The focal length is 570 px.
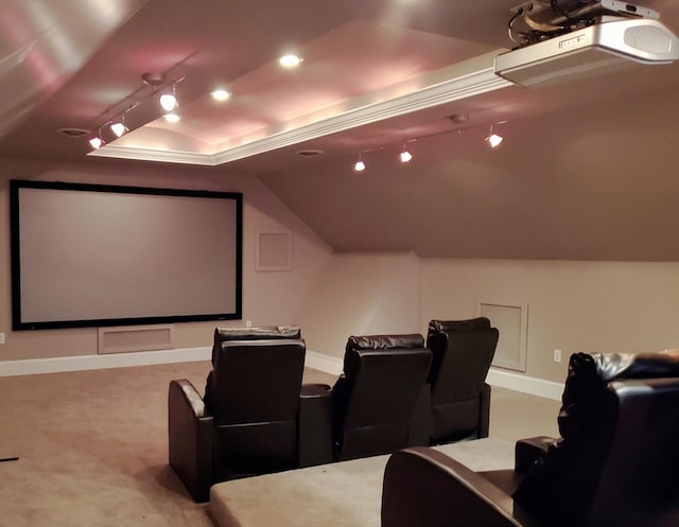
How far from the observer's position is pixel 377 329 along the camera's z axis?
7281 millimetres

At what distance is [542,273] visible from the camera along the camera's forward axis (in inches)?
232

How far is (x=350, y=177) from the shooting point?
6582 millimetres

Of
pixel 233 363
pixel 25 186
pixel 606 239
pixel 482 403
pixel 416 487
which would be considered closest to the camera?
pixel 416 487

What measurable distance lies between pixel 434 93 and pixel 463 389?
6.76ft

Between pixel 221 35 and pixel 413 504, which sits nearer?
pixel 413 504

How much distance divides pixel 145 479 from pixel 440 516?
2.38 meters

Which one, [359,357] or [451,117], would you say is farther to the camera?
[451,117]

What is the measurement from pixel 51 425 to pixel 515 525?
4.28 metres

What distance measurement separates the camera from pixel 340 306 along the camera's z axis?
7.76 m

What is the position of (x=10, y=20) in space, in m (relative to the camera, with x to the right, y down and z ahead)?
(-0.96, -0.71, 1.68)

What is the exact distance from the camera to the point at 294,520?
285 centimetres

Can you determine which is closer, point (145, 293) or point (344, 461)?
point (344, 461)

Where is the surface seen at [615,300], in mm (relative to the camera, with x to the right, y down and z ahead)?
(2549, 342, 5293)

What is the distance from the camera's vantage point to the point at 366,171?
6.32 meters

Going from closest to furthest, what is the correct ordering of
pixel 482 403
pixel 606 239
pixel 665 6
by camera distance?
pixel 665 6 < pixel 482 403 < pixel 606 239

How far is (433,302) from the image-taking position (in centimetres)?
722

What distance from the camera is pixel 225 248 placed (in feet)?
25.6

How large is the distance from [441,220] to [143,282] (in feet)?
12.5

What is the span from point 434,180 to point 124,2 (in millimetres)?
3986

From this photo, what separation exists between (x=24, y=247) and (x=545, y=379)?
19.5ft

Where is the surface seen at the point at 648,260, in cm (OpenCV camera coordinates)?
(270, -3, 502)

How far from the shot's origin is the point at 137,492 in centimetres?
348
